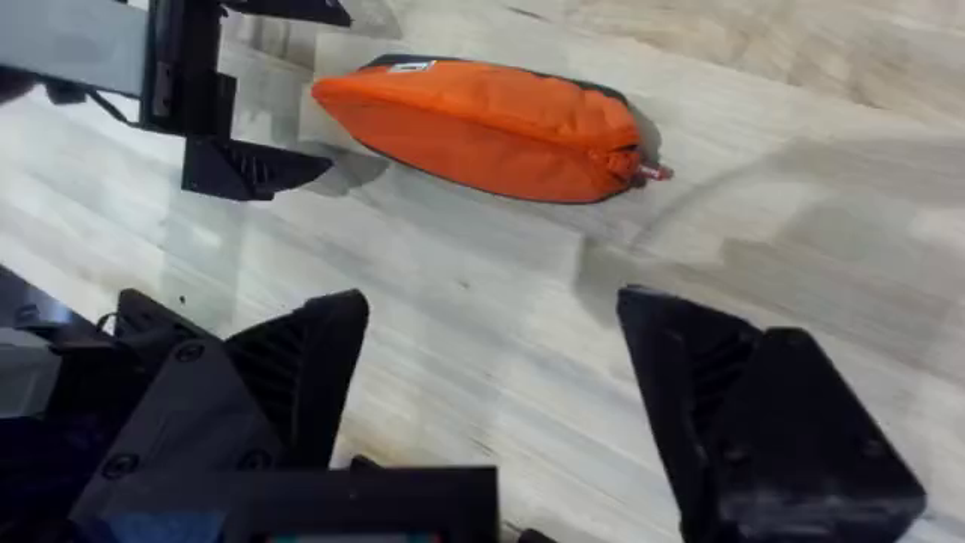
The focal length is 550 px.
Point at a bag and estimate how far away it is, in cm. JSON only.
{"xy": [483, 128], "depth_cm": 33.7}
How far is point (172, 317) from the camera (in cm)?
58.4
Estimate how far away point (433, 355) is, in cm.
47.1
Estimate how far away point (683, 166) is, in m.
0.37
